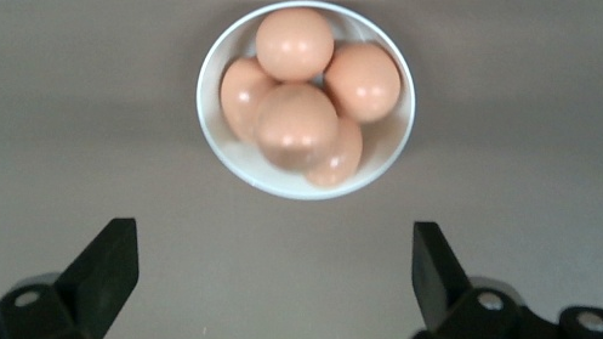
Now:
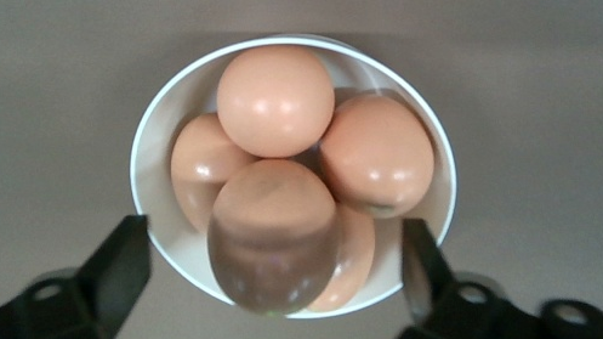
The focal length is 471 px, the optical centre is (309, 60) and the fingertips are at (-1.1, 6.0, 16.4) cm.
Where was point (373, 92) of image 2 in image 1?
[360, 41]
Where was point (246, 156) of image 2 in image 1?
[275, 82]
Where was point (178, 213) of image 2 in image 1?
[226, 127]
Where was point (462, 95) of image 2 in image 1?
[424, 45]
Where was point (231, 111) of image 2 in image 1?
[265, 50]
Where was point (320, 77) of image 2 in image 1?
[325, 28]
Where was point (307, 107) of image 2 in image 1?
[316, 47]
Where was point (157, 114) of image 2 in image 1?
[214, 56]
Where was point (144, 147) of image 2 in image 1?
[205, 78]
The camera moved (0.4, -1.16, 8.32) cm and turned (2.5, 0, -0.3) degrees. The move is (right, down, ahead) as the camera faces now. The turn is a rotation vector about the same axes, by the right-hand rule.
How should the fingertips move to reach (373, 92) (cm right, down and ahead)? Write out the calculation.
In image 1: (360, 41)
Lens distortion: small
Corrected for the turn = (360, 41) rotated by (-2.5, 0, 0.3) degrees = (360, 62)
Parallax in y = 62 - 92 = -30 px
Pixels from centre = 62 - 60 = 2 px
Depth = (focal length * move down - pixels from centre * move ahead) / parallax = (471 * (-1.16) - 2 * 8.32) / (-30) = (-546.36 - 16.64) / (-30) = -563 / (-30) = 18.8 cm
Right of the camera = (x - centre x) * depth / focal length = (373 - 309) * 18.8 / 471 = 2.6 cm
Down from the camera = (y - centre y) * depth / focal length = (92 - 60) * 18.8 / 471 = 1.3 cm
From the fingertips = (right, down, depth) - fingertips = (2.6, 1.3, 18.8) - (-1.1, 6.0, 16.4) = (3.7, -4.7, 2.4) cm
Between the fingers? no
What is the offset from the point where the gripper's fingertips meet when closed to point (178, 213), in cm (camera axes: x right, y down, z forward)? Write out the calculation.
In image 1: (226, 127)
Lens distortion: small
Corrected for the turn = (226, 127) rotated by (-2.5, 0, 0.3) degrees = (225, 148)
Parallax in y = 148 - 213 = -65 px
Pixels from centre = 148 - 60 = 88 px
Depth = (focal length * move down - pixels from centre * move ahead) / parallax = (471 * (-1.16) - 88 * 8.32) / (-65) = (-546.36 - 732.16) / (-65) = -1278.52 / (-65) = 19.7 cm
Right of the camera = (x - centre x) * depth / focal length = (178 - 309) * 19.7 / 471 = -5.5 cm
Down from the camera = (y - centre y) * depth / focal length = (213 - 60) * 19.7 / 471 = 6.4 cm
From the fingertips = (right, down, depth) - fingertips = (-5.5, 6.4, 19.7) - (-1.1, 6.0, 16.4) = (-4.4, 0.4, 3.3) cm
Between the fingers? no
